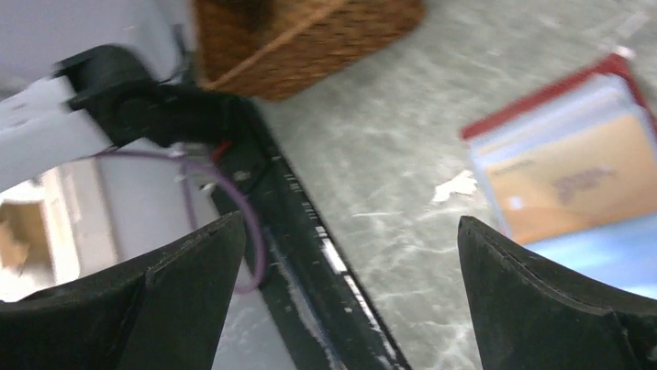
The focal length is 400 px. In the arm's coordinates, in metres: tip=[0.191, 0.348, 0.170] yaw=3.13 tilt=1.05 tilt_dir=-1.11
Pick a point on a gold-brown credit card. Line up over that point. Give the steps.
Gold-brown credit card: pixel (584, 182)
Going straight down, the gripper lands at: (489, 204)
Gap right in the image: about 0.054 m
Gap up in the image: about 0.015 m
Image right, in the arm's axes = (cos(yaw), sin(yaw)) = (cos(3.13), sin(3.13)) = (-1.000, 0.012)
Image up, in the arm's axes = (-sin(yaw), cos(yaw)) = (-0.012, -1.000)
Move = gap right * image right + gap up * image up = 0.054 * (-1.000, 0.012) + 0.015 * (-0.012, -1.000) = (-0.054, -0.014) m
New position = tip + move = (0.191, 0.348) + (-0.054, -0.014) = (0.137, 0.334) m
Distance to move = sqrt((-0.054)^2 + (-0.014)^2) = 0.056 m
Lined up before the move (within 0.02 m)? 0.056 >= 0.02, so no
